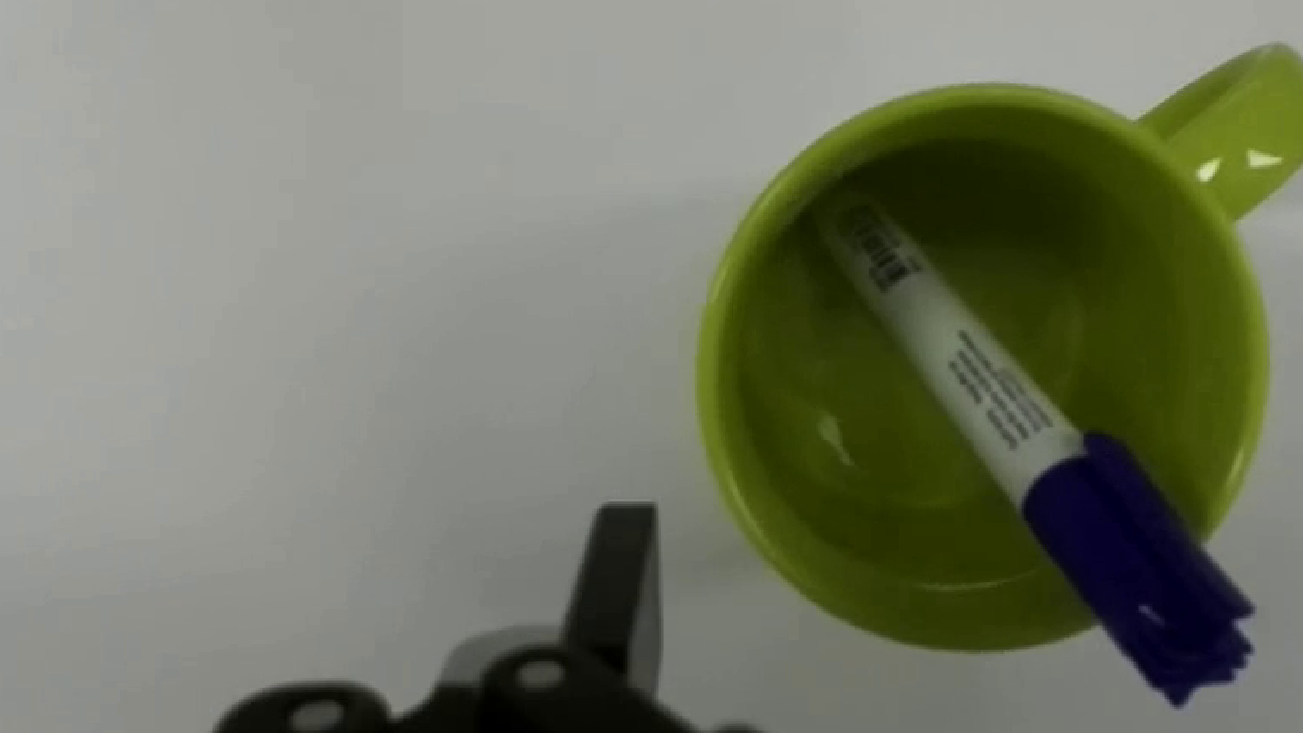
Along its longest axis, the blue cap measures 41 mm.
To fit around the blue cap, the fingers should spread 18 mm.
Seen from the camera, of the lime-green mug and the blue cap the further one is the lime-green mug.
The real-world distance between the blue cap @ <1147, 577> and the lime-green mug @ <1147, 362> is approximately 66 mm.
